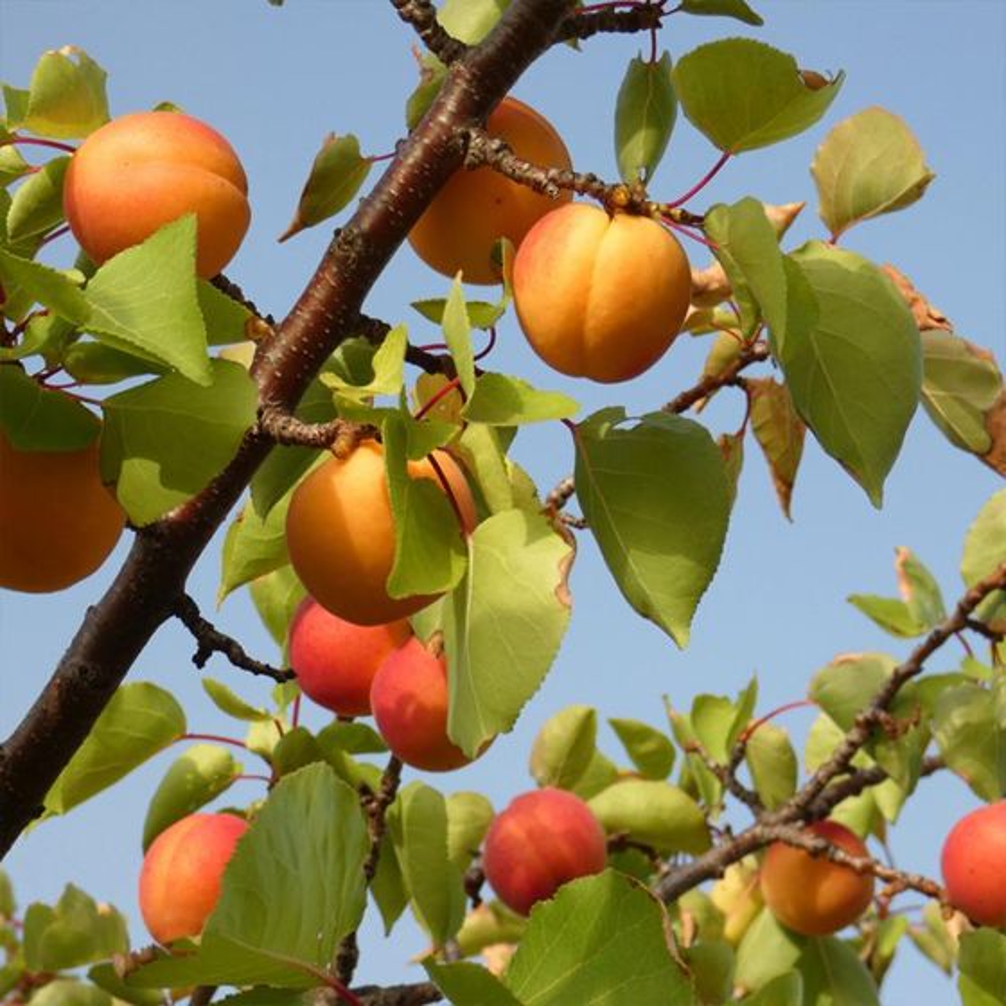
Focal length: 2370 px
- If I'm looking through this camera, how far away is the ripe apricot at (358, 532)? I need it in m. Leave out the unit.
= 0.551
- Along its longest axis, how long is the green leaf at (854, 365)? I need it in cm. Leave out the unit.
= 6.4
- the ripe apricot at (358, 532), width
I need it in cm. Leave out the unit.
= 4.0
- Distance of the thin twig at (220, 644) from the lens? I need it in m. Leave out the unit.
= 0.633
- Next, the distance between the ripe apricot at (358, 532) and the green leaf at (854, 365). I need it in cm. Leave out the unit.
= 13.1
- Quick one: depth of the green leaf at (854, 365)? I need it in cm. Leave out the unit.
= 58.2
